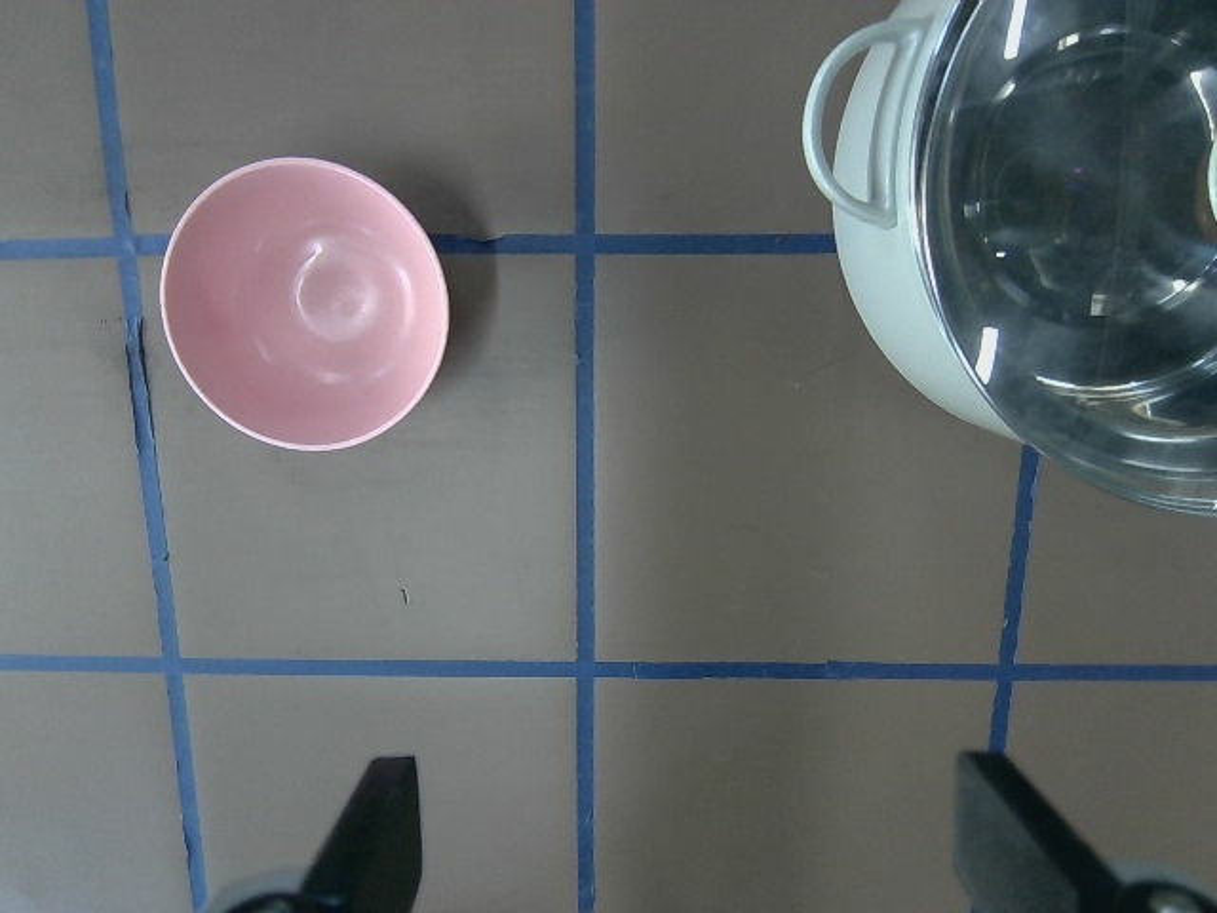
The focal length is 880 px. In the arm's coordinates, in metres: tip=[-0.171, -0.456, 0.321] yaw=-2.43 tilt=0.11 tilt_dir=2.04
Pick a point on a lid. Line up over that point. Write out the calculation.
Lid: pixel (1067, 179)
Spot straight below the gripper: (652, 440)
Gap right in the image ≈ 0.190 m
Gap up in the image ≈ 0.130 m
Image right, in the arm's axes = (cos(yaw), sin(yaw)) = (cos(-2.43), sin(-2.43)) = (-0.757, -0.653)
Image up, in the arm's axes = (-sin(yaw), cos(yaw)) = (0.653, -0.757)
Move = gap right × image right + gap up × image up = 0.190 × (-0.757, -0.653) + 0.130 × (0.653, -0.757) = (-0.059, -0.222) m
Goal = tip + move = (-0.171, -0.456) + (-0.059, -0.222) = (-0.230, -0.678) m
Distance to move = √((-0.059)² + (-0.222)²) = 0.230 m
Lined up before moving (within 0.02 m)? 0.230 ≥ 0.02, so no
